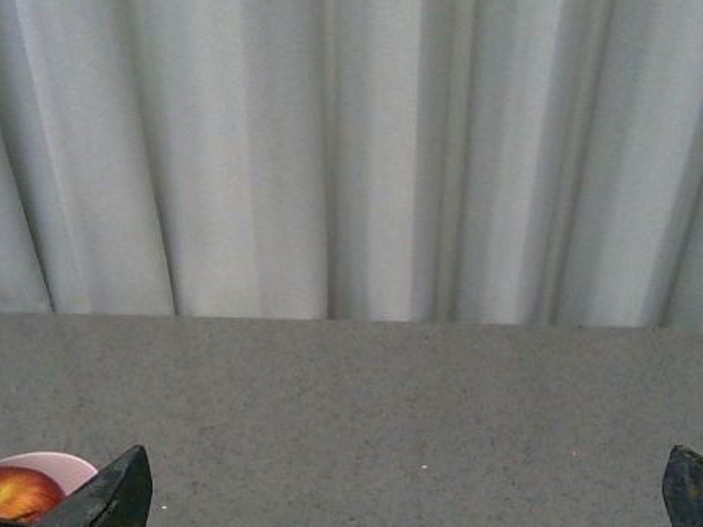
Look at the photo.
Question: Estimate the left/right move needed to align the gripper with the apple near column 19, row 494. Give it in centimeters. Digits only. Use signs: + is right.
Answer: -22.8

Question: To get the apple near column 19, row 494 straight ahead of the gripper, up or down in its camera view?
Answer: down

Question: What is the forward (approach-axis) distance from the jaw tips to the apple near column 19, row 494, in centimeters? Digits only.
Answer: 22.9

